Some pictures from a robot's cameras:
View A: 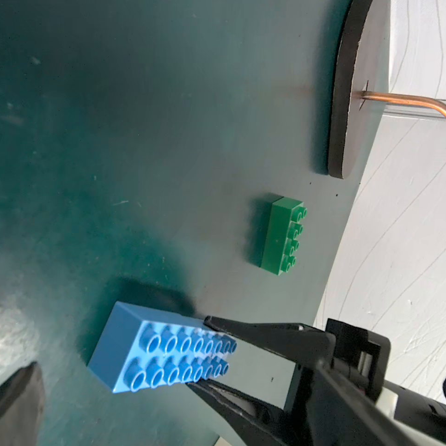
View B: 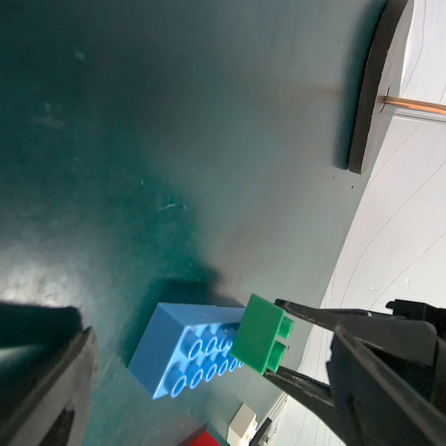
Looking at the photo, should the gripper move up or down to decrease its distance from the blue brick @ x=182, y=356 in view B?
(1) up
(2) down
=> (2)
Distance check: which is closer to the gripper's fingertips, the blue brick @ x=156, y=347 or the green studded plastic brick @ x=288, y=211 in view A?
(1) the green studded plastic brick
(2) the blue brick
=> (2)
